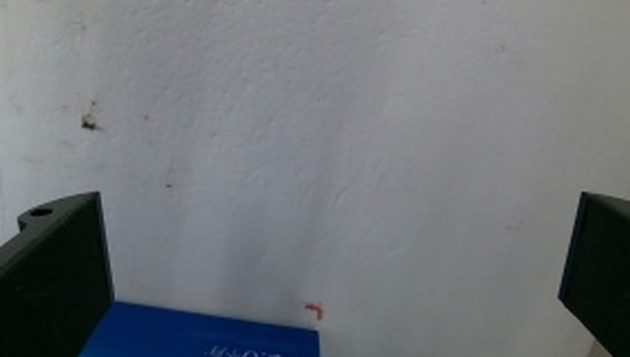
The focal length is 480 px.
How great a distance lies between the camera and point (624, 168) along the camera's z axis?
0.220 m

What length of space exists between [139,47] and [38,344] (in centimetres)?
15.2

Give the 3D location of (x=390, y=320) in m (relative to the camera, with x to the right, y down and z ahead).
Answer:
(0.037, 0.071, 0.237)

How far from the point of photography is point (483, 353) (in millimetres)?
245

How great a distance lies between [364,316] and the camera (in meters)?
0.236

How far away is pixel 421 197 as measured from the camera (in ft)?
0.719

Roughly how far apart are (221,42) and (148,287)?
120mm

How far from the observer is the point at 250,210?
21.7 centimetres

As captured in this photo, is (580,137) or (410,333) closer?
(580,137)

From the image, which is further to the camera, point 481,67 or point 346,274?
point 346,274

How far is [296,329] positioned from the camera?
0.234 metres

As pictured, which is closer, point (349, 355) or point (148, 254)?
point (148, 254)

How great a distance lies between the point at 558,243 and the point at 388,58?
0.393ft

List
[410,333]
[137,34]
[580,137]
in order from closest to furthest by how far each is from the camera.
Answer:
[137,34]
[580,137]
[410,333]

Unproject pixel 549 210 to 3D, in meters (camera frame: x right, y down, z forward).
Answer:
(0.108, 0.015, 0.224)

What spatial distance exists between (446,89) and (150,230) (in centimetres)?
14.5

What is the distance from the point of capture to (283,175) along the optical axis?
0.699 ft

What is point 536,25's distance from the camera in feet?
0.658

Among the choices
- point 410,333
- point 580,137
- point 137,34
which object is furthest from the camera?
point 410,333

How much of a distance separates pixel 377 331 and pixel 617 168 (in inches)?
5.26

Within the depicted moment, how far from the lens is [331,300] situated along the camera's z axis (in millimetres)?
232

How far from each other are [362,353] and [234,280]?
76 mm

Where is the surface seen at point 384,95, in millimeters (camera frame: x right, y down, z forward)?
(29, -35, 205)
